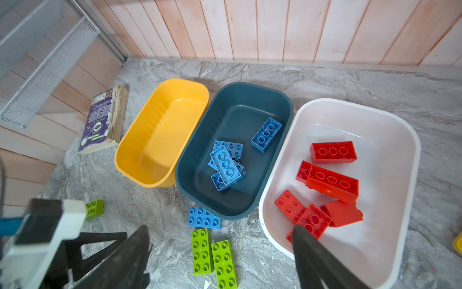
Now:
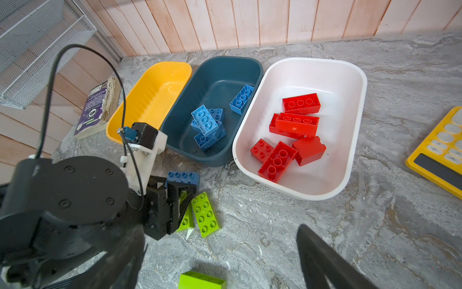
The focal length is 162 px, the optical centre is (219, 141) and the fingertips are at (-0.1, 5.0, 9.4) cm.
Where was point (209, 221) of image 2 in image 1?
[228, 277]
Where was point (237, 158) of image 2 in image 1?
[264, 224]
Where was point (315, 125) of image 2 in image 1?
[354, 194]
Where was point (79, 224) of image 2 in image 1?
out of view
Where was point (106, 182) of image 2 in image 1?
out of view
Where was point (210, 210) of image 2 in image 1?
[230, 264]
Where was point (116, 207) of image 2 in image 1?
out of view
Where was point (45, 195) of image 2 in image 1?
out of view
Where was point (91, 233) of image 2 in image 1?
out of view
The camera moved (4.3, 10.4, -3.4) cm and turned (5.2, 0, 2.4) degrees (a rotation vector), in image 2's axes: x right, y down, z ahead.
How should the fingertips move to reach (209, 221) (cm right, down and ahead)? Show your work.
In image 1: (228, 277)
Lens distortion: small
Corrected for the turn = (228, 277) rotated by (-5.2, 0, -2.4) degrees = (235, 304)
Disparity in y = 304 - 221 = 83 px
Pixels from centre = 304 - 141 = 163 px
Depth = (focal length * move down - pixels from centre * move ahead) / disparity = (162 * 10.4 - 163 * (-3.4)) / 83 = (1684.8 - (-554.2)) / 83 = 2239 / 83 = 27.0 cm
Right of the camera ≈ -1.8 cm
Down from the camera ≈ 12.5 cm
From the fingertips = (right, down, depth) - fingertips = (-1.8, 12.5, 27.0) - (-0.1, 5.0, 9.4) = (-1.7, 7.5, 17.6) cm
Between the fingers? no
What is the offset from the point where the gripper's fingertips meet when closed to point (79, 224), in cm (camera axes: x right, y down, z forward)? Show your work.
In image 1: out of view, so can't triangulate
Depth ≈ 11.1 cm
Right of the camera ≈ -9.6 cm
Down from the camera ≈ 5.4 cm
From the fingertips = (right, down, depth) - fingertips = (-9.6, 5.4, 11.1) - (-0.1, 5.0, 9.4) = (-9.5, 0.4, 1.7) cm
Between the fingers? no
